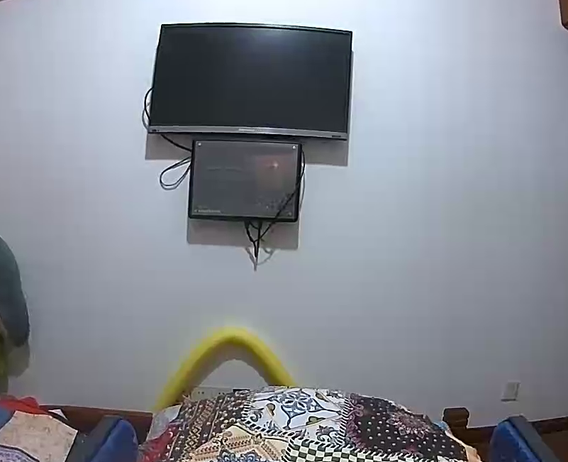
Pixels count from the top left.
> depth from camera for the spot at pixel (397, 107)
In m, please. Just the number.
1.62
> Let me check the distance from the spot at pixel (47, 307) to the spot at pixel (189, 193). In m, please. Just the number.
0.75
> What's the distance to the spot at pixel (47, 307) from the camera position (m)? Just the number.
1.57
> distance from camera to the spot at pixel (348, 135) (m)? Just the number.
1.61
